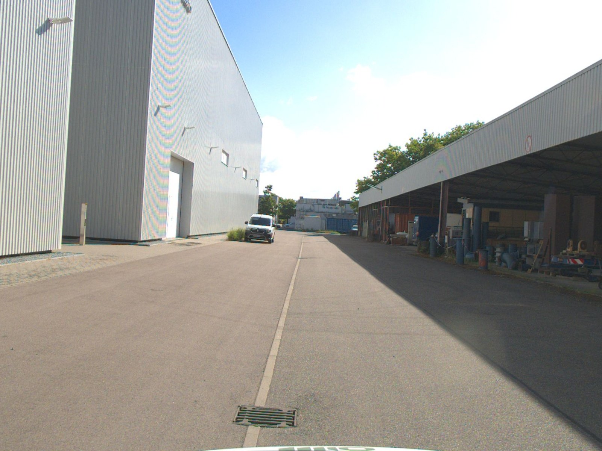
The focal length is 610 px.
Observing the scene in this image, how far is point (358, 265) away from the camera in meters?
22.7

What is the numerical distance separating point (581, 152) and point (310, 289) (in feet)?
64.3

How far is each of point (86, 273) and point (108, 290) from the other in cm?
263

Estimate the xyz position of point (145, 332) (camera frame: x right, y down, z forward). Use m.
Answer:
(-2.00, 1.31, 7.80)

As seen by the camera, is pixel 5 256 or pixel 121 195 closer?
pixel 5 256

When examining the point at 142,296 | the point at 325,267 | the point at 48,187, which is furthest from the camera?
the point at 325,267

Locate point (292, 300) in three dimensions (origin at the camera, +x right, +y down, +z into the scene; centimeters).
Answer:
(-17, 146, 1236)

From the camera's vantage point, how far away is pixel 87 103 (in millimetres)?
26011

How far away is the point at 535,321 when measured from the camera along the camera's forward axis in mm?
10395

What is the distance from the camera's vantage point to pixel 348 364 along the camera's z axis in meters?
6.81

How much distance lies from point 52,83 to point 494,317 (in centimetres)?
1267

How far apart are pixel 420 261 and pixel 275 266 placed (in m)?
8.72

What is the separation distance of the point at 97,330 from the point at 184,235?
2961 centimetres

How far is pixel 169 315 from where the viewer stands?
925cm

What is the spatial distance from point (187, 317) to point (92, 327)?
67.8 inches

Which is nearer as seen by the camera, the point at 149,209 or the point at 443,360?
the point at 443,360

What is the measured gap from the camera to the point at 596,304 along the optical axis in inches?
515

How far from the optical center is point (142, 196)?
1023 inches

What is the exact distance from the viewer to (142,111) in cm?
2600

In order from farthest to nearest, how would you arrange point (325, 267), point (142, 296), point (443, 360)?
point (325, 267) → point (142, 296) → point (443, 360)

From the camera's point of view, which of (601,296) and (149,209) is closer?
(601,296)

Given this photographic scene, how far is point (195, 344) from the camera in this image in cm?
741

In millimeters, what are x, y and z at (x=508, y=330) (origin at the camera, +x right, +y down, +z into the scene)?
(3069, 1494, 9055)
